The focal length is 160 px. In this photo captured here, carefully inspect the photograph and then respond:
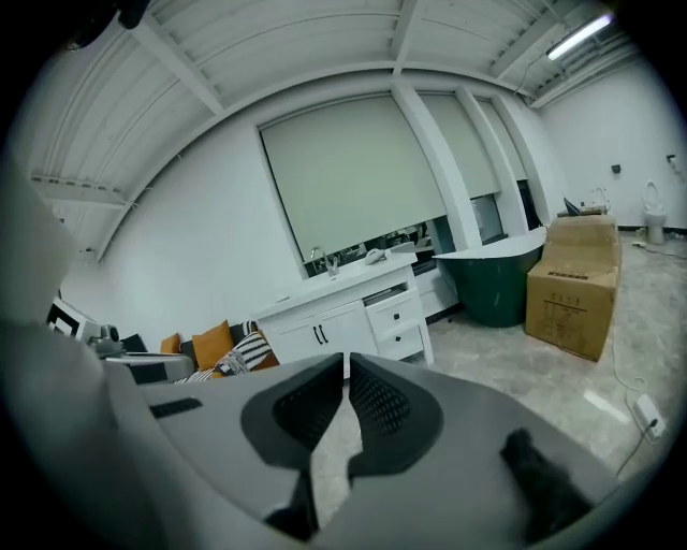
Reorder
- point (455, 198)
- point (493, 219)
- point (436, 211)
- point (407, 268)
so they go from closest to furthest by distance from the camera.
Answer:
point (407, 268) → point (455, 198) → point (436, 211) → point (493, 219)

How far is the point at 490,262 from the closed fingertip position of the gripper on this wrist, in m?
1.102

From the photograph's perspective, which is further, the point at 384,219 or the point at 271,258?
the point at 384,219

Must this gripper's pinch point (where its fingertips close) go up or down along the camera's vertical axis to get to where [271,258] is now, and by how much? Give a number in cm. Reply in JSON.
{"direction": "up", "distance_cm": 19.8}

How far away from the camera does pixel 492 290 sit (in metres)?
0.869

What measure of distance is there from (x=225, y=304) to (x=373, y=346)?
1446mm

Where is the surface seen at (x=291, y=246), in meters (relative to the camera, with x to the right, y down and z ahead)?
(-0.485, -0.251, 1.386)

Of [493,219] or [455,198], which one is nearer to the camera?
[455,198]

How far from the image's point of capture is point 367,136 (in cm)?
139.1

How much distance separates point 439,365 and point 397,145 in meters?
2.056

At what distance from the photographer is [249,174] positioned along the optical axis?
1.252 m

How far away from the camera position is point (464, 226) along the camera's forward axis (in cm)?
136.7

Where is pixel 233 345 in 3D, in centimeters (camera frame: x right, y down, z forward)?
(-111.7, 69.9, 134.5)

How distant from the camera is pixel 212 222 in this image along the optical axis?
129.1 centimetres

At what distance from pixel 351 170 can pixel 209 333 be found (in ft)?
7.133

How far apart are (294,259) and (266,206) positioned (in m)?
0.542

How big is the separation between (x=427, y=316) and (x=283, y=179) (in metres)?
1.959

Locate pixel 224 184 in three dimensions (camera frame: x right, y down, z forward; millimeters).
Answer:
(-1190, -890, 1250)

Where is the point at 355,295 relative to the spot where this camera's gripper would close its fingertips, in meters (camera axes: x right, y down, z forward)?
(0.062, 0.068, 0.813)

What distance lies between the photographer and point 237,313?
1407 mm

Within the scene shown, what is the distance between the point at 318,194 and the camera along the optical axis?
1471 mm

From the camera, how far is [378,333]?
0.836 meters

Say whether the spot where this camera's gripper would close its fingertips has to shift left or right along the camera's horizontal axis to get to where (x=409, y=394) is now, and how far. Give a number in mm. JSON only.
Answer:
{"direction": "right", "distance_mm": 33}

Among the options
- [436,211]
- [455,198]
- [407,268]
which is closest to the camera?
[407,268]

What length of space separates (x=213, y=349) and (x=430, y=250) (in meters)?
2.817

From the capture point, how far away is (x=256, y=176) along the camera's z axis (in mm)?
1258

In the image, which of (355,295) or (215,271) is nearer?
(355,295)
